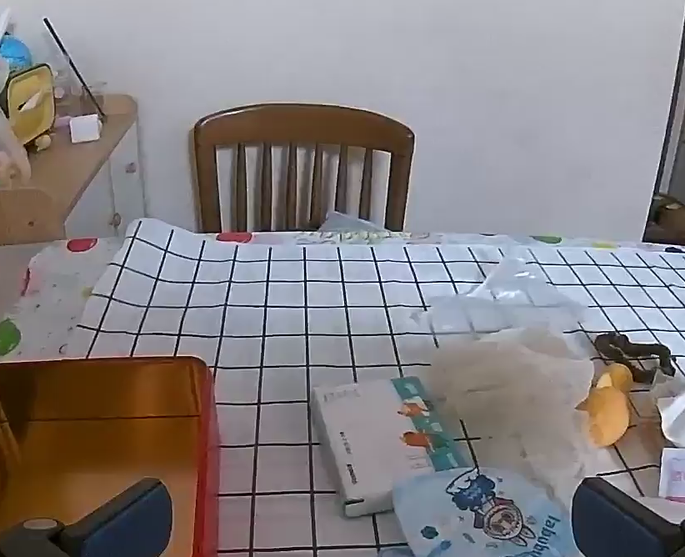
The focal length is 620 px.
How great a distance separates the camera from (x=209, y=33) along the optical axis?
1232 millimetres

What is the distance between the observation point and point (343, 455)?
0.398 metres

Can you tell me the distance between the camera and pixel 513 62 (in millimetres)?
1337

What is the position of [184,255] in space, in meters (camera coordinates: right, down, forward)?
(-0.176, -0.027, 0.681)

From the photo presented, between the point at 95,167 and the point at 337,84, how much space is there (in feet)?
1.951

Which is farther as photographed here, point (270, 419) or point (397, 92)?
point (397, 92)

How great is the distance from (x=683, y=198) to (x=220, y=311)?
10.301 feet

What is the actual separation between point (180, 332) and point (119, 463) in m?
0.167

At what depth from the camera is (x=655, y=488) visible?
15.51 inches

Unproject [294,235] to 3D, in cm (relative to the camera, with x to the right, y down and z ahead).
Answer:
(-5.8, -5.2, 75.2)

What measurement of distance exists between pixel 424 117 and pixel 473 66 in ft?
0.536

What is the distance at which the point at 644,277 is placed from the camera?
69.6 cm

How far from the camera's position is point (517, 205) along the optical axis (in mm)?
1507

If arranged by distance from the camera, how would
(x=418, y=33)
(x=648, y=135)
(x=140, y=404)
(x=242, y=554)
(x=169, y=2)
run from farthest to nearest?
(x=648, y=135) > (x=418, y=33) > (x=169, y=2) > (x=140, y=404) > (x=242, y=554)

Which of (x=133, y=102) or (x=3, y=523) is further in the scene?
(x=133, y=102)

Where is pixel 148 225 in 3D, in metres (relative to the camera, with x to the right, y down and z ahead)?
(-0.218, -0.062, 0.682)

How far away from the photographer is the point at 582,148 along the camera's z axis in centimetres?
145.6

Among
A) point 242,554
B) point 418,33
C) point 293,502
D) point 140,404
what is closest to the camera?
point 242,554

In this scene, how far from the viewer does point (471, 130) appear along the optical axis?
1.406 metres

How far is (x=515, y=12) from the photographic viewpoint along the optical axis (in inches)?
50.53

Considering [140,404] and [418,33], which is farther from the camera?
[418,33]

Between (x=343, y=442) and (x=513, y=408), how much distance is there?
11.9cm

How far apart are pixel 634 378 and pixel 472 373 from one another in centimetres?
18.0
